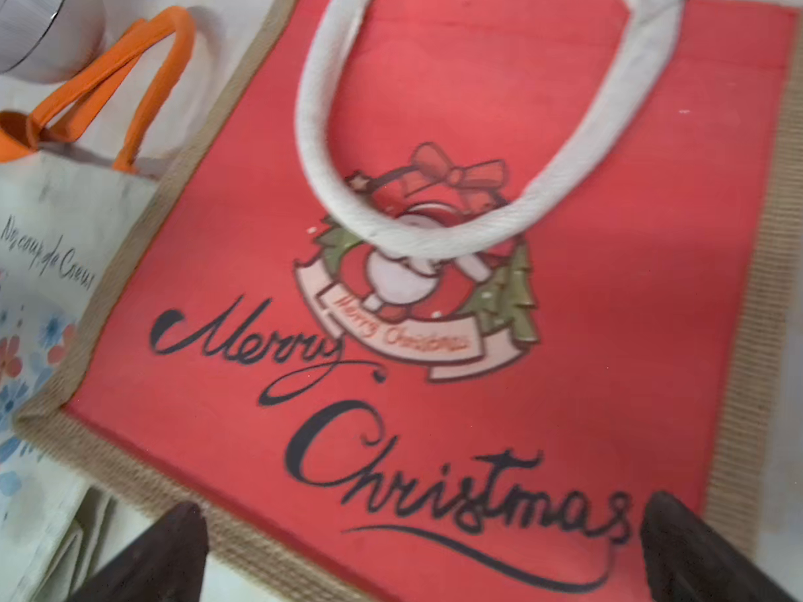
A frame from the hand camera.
Does dragging the white handle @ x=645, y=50 rightward take it away from the middle of the image?
yes
Is more or less of the white handle found on the photo's left half than on its right half?
less
